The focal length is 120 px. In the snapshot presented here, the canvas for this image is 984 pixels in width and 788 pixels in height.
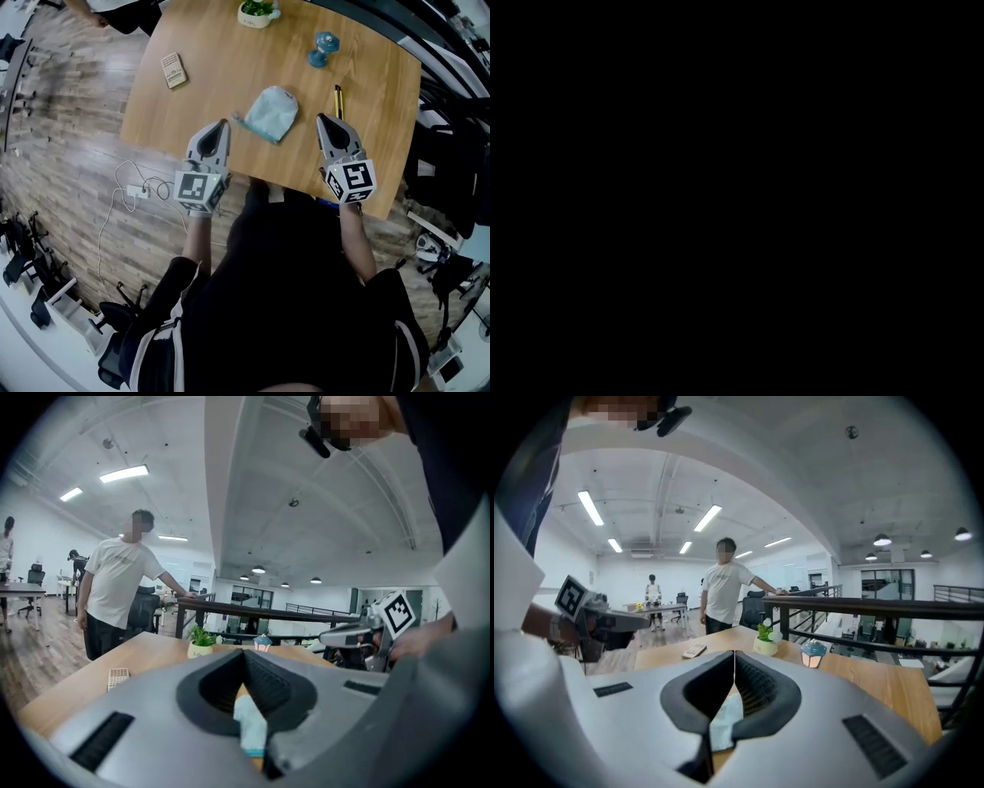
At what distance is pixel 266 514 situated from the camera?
284.5cm

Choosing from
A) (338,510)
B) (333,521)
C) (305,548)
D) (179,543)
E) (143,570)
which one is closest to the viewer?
(143,570)

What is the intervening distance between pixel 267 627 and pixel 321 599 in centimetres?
424.3

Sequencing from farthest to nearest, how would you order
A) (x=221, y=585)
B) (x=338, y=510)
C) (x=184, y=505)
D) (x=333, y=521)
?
(x=221, y=585) > (x=184, y=505) > (x=333, y=521) > (x=338, y=510)

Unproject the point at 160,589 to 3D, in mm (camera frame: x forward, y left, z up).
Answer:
(4057, 3325, 48)

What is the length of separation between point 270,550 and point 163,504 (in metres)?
4.353

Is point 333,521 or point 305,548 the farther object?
point 305,548

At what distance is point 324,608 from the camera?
18.440 feet

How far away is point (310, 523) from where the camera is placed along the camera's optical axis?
2743 millimetres

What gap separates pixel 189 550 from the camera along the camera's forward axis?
4961 mm

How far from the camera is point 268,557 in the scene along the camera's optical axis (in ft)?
17.426

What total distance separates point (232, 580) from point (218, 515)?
6.269m

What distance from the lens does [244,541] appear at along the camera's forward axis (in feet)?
14.490

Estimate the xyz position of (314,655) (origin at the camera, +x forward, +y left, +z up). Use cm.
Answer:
(69.5, -52.0, -47.3)

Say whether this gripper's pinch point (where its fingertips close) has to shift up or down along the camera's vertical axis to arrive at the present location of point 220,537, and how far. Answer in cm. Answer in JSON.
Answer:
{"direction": "up", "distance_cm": 111.4}

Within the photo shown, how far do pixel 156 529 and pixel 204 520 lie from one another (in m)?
2.552

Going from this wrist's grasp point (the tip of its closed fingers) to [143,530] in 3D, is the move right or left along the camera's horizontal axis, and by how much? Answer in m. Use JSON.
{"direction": "left", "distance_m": 0.795}

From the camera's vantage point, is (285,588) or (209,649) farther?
(285,588)

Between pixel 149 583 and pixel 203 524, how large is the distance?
3184 mm

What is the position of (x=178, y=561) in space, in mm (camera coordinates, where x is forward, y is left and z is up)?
(4788, 2983, 1396)

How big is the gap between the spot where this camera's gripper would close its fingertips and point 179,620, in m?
0.836

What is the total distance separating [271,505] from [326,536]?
210.1cm

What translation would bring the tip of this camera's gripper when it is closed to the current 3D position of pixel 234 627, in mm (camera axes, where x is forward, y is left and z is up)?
(7872, 657, -2551)

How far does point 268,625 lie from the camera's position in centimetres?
839.8

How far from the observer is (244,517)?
314.4 centimetres

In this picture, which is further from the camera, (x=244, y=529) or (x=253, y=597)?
(x=253, y=597)

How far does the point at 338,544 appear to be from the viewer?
3.234 metres
